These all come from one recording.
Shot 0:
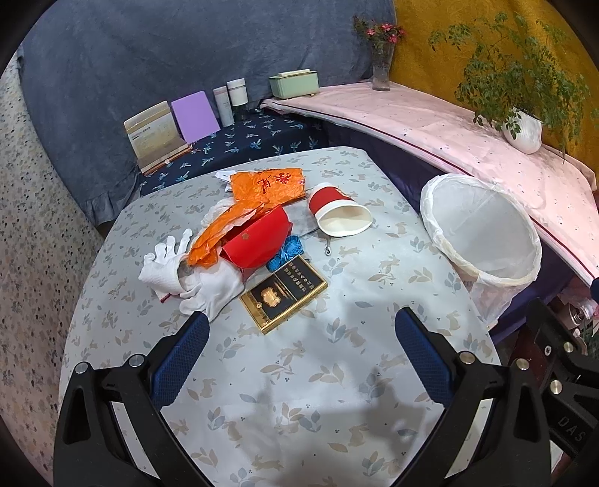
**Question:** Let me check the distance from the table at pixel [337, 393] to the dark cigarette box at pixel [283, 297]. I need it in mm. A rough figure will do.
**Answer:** They're about 122 mm apart.

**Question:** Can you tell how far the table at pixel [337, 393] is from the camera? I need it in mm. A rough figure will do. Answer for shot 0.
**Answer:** Depth: 187 mm.

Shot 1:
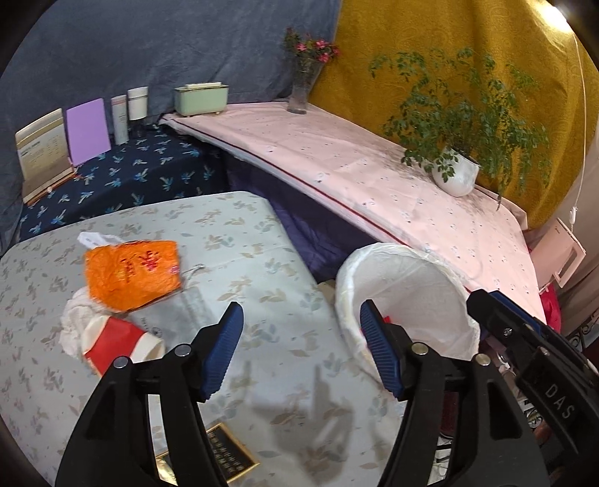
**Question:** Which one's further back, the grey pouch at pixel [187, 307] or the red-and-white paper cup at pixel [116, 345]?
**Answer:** The grey pouch is the farther one.

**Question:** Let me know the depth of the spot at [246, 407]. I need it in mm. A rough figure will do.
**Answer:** Looks like 178 mm.

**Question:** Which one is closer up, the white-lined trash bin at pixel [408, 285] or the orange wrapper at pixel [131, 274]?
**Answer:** The orange wrapper is the nearer one.

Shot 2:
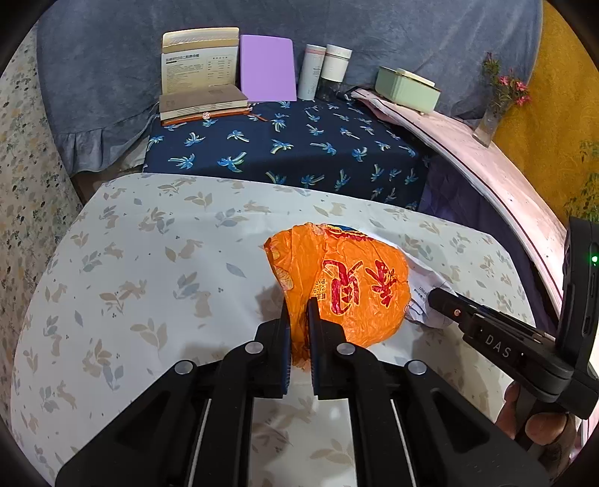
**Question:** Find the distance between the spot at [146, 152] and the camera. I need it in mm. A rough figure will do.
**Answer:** About 330 mm from the camera.

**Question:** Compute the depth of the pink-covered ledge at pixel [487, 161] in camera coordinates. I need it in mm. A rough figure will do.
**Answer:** 512 mm from the camera.

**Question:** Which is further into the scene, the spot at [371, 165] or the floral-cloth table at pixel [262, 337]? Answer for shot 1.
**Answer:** The spot at [371, 165].

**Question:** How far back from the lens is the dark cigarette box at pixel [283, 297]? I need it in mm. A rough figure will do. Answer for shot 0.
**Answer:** Roughly 255 mm from the viewpoint.

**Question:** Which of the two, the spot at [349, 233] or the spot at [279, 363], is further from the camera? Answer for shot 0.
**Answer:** I think the spot at [349, 233].

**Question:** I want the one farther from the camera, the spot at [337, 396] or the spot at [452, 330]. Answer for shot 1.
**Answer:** My answer is the spot at [452, 330].

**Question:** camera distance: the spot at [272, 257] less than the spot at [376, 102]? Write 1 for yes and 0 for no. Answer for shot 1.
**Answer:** 1

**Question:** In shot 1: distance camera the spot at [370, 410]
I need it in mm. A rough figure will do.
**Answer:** 190 mm or so.

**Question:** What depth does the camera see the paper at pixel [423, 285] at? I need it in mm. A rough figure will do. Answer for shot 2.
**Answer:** It's roughly 175 mm from the lens.

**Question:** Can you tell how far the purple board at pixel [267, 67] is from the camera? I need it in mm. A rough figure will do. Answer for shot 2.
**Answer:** Roughly 508 mm from the viewpoint.

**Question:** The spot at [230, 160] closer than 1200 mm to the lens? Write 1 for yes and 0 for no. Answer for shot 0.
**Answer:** 1

